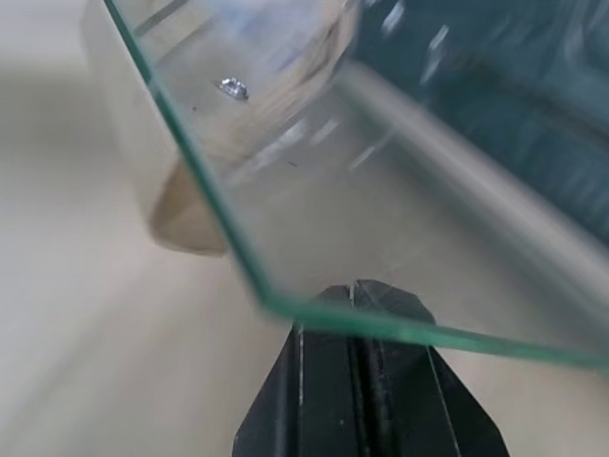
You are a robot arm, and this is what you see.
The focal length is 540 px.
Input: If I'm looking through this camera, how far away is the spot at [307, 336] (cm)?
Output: 7.3
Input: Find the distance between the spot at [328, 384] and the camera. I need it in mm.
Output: 64
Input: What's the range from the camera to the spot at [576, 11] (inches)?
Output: 12.9
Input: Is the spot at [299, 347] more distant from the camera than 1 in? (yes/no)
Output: yes
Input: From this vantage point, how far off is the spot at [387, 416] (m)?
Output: 0.061
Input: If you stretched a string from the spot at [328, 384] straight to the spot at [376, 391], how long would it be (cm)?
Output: 0.6
